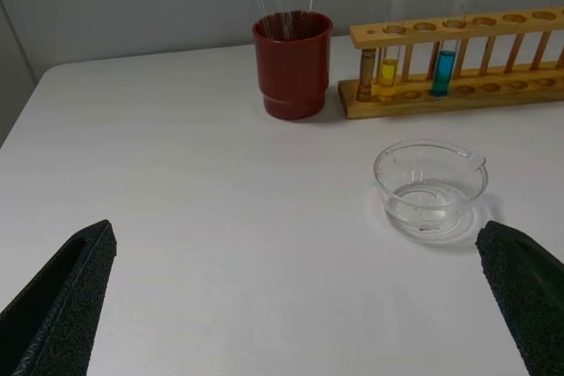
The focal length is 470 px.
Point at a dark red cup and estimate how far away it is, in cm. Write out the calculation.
Pixel: (292, 64)
Edge pixels: (258, 69), (328, 61)
Span in pixels = sqrt((328 - 258)**2 + (69 - 61)**2) = 70 px
True span ~ 7.2 cm
Distance from the camera = focal length * true span / span in pixels = 470 * 7.2 / 70 = 48.3 cm
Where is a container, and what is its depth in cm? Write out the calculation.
Pixel: (429, 186)
Edge pixels: (374, 177), (476, 203)
Span in pixels = sqrt((476 - 374)**2 + (203 - 177)**2) = 105 px
True span ~ 8.9 cm
Distance from the camera = focal length * true span / span in pixels = 470 * 8.9 / 105 = 39.8 cm
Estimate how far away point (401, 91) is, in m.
0.508
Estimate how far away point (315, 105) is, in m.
0.502
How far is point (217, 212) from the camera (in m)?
0.418
